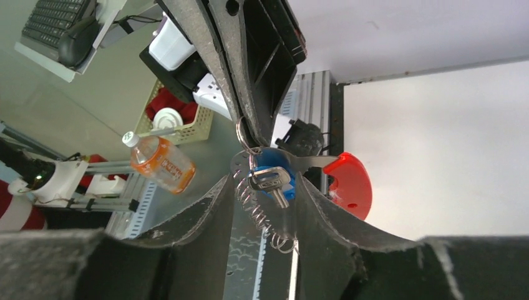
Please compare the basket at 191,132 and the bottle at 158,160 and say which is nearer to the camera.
the bottle

